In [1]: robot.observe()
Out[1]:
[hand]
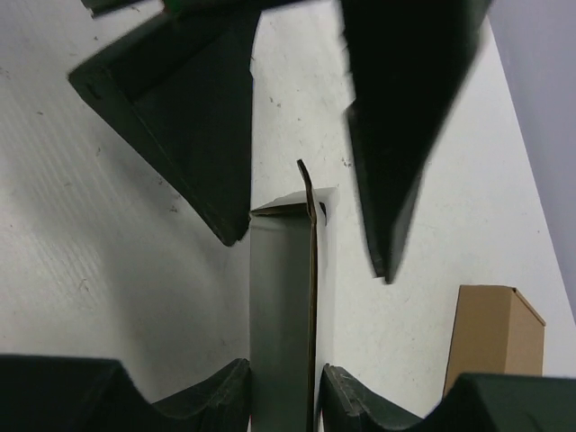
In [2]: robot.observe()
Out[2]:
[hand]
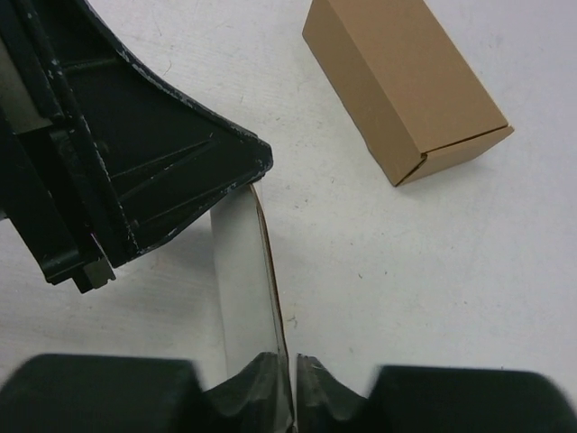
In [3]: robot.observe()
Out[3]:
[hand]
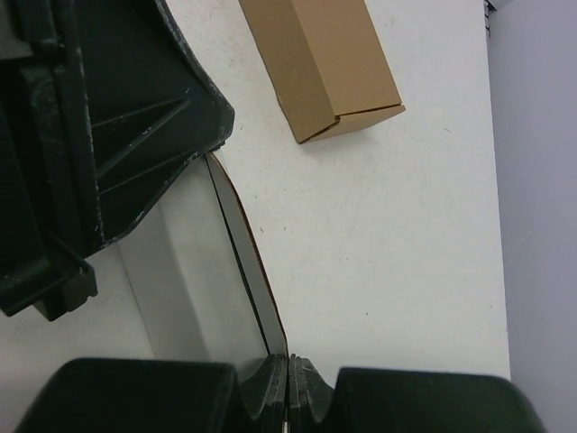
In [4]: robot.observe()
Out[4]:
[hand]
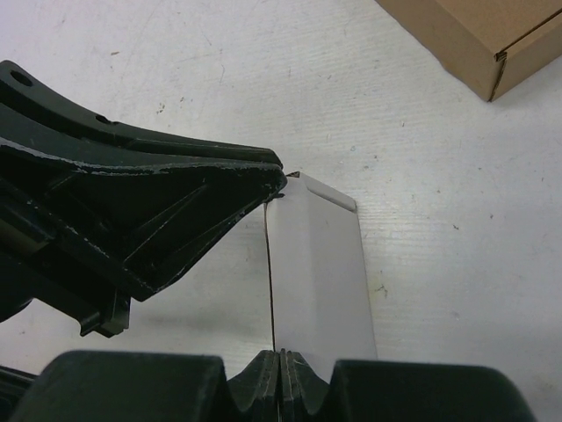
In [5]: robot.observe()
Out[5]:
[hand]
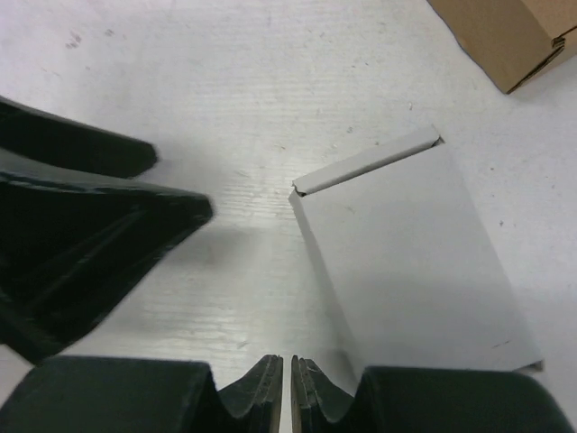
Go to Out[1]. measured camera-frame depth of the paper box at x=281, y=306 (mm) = 126
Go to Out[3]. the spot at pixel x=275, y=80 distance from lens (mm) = 288
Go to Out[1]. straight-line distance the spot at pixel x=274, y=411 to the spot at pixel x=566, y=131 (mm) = 659
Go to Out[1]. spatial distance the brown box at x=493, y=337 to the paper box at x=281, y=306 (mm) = 283
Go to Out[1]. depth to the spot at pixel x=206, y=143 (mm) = 125
